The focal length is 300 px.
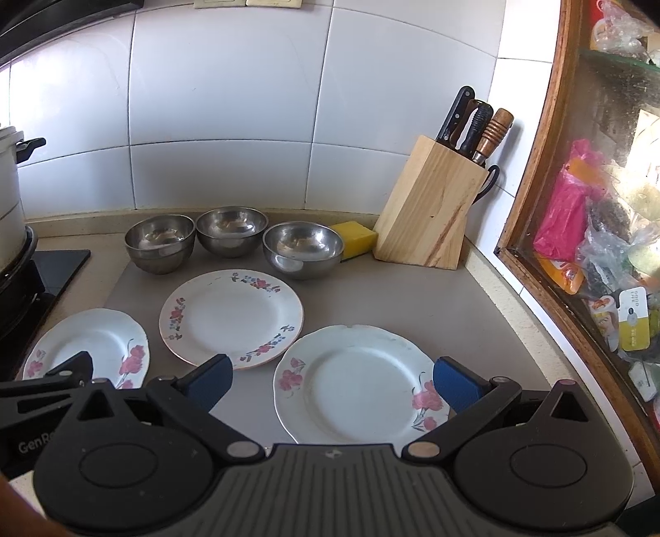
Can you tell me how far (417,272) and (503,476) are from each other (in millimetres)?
477

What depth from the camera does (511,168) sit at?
0.425 meters

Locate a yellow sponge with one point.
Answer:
(355, 240)

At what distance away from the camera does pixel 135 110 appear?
0.367 metres

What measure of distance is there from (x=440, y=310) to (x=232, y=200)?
397 millimetres

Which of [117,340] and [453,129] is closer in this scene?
[117,340]

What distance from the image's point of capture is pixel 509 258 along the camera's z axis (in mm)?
447

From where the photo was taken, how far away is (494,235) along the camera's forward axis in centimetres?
48.4

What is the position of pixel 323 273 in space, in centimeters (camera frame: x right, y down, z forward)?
(-1.2, -1.8, 41.7)

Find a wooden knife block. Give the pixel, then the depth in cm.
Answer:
(429, 211), 45.9 cm

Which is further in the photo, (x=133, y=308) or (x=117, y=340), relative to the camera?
(x=133, y=308)

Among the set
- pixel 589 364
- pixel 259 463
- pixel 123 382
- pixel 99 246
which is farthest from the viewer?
pixel 99 246

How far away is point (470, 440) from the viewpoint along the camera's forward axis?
59 millimetres

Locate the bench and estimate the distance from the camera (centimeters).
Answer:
[413, 298], 44.3 centimeters

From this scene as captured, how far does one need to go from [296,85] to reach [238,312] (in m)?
0.359

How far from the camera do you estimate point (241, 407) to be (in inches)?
10.38

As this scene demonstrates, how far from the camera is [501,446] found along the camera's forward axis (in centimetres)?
5.2

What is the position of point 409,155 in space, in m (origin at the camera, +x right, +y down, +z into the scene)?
(0.142, -0.241, 0.512)

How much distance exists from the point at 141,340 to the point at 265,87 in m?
0.404

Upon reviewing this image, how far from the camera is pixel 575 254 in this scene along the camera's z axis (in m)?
0.345
